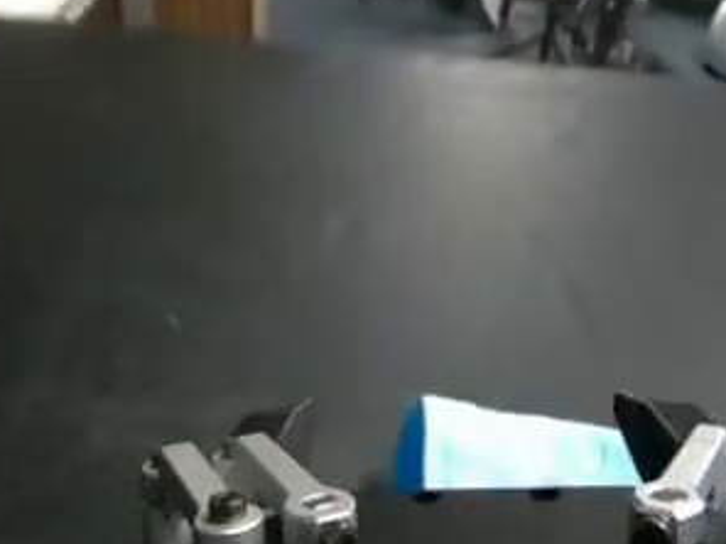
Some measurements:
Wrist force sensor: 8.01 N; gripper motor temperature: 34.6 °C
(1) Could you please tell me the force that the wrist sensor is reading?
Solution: It reads 8.01 N.
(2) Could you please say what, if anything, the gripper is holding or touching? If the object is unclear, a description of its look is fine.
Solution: Perhaps touching a white and blue object
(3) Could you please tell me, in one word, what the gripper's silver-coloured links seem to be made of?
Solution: Metal
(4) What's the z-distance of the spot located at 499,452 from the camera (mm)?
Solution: 245 millimetres.
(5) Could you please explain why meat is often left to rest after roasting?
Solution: Resting lets the juices settle back through the meat, so less is lost when it is carved.
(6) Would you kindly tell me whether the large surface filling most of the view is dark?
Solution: Yes, it is dark.
